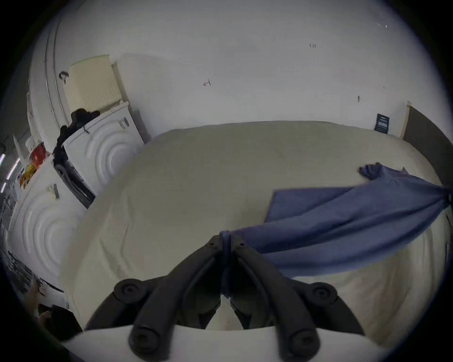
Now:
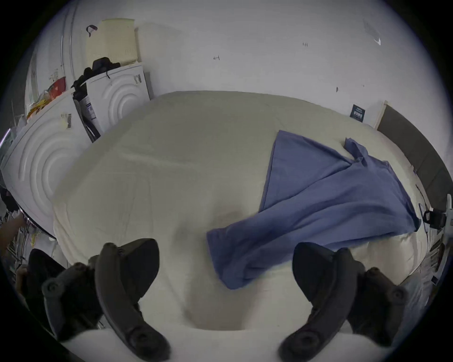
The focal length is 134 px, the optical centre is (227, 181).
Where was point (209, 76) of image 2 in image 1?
[204, 107]
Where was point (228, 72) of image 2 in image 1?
[224, 99]
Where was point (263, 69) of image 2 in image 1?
[267, 87]
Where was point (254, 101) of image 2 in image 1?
[261, 143]
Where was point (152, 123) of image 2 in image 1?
[129, 205]
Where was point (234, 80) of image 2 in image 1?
[233, 107]
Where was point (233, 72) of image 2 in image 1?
[230, 98]
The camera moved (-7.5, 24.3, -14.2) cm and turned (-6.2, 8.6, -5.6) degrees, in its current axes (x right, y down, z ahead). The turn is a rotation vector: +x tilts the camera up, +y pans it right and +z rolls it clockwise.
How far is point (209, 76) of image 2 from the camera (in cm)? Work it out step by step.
Same point in image 1: (204, 107)
Lens distortion: too large to triangulate
Estimated depth ≈ 83.8 cm
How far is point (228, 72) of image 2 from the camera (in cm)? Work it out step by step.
Same point in image 1: (224, 99)
Lens distortion: too large to triangulate
Estimated depth ≈ 79.8 cm
